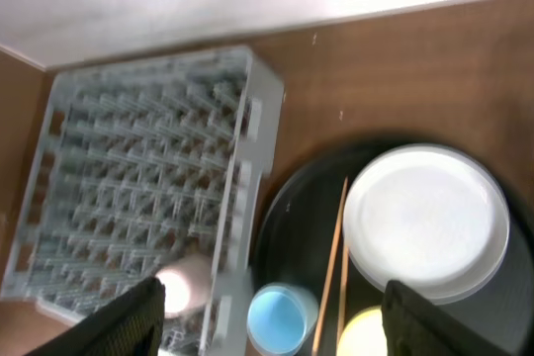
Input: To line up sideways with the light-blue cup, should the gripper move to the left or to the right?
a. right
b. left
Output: a
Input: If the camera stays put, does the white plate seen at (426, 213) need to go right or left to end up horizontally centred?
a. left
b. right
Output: a
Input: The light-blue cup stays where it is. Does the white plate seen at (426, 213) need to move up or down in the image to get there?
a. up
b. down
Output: b
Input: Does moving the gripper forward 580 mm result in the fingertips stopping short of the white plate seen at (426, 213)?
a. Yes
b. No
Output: b
